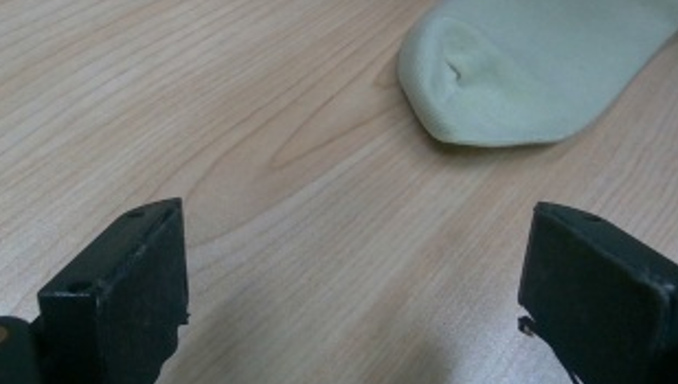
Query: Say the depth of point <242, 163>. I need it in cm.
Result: Around 13.8 centimeters.
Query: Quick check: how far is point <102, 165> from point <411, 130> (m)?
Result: Approximately 0.094 meters.
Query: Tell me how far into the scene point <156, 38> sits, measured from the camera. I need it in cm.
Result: 15.9 centimeters, roughly.
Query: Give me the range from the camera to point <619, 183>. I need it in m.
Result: It's 0.159 meters away.
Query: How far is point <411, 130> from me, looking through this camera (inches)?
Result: 6.1 inches, roughly.
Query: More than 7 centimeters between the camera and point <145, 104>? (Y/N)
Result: Y
